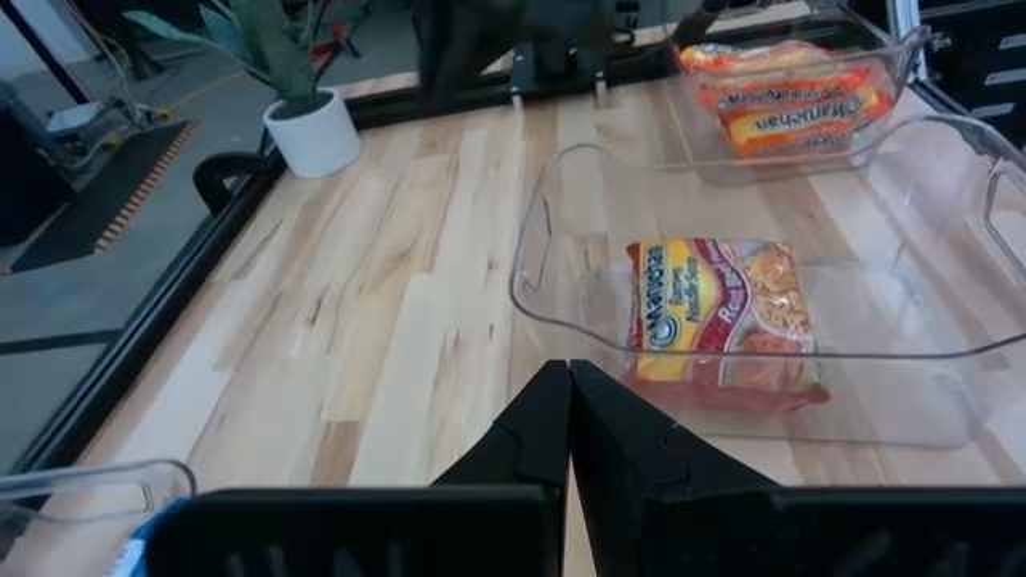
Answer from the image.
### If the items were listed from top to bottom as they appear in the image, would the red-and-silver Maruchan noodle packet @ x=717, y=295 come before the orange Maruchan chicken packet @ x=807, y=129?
no

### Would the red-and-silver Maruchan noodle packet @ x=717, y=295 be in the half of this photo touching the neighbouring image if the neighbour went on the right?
yes

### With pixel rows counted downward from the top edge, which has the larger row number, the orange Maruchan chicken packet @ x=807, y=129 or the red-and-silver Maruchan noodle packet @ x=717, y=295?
the red-and-silver Maruchan noodle packet

